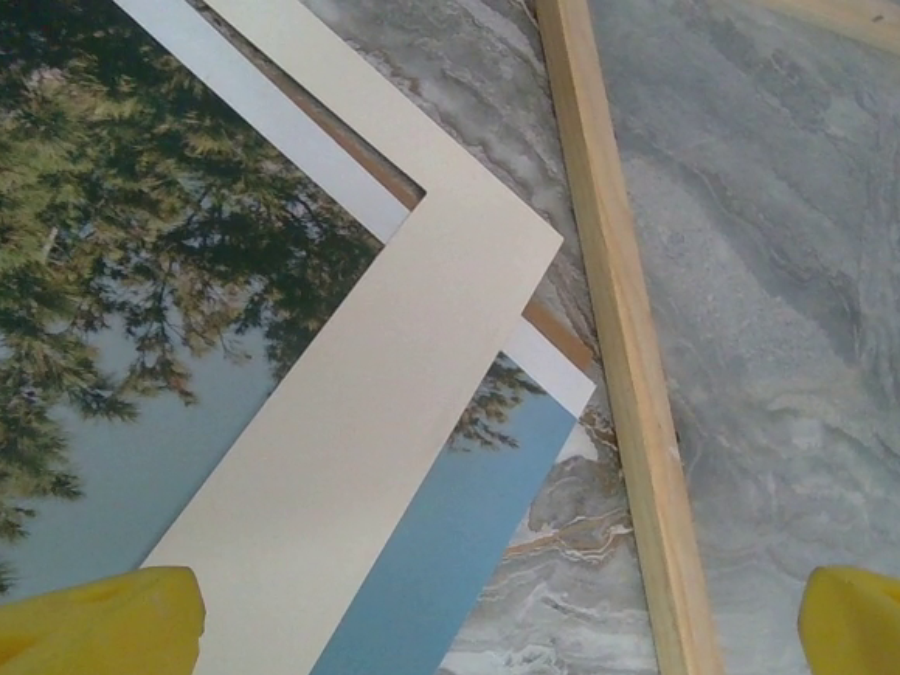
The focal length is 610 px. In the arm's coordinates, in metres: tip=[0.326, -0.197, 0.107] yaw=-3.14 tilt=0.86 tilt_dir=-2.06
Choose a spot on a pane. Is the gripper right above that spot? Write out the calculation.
Pane: pixel (168, 263)
Going straight down, the gripper lands at: (346, 581)
Gap right in the image ≈ -0.056 m
Gap up in the image ≈ 0.082 m
Image right, in the arm's axes = (cos(yaw), sin(yaw)) = (cos(-3.14), sin(-3.14)) = (-1.000, -0.002)
Image up, in the arm's axes = (-sin(yaw), cos(yaw)) = (0.002, -1.000)
Move = gap right × image right + gap up × image up = -0.056 × (-1.000, -0.002) + 0.082 × (0.002, -1.000) = (0.056, -0.082) m
Target = tip + move = (0.326, -0.197) + (0.056, -0.082) = (0.382, -0.279) m
Length of the move = √(0.056² + (-0.082)²) = 0.099 m
Lined up (within 0.02 m)? 0.099 ≥ 0.02, so no
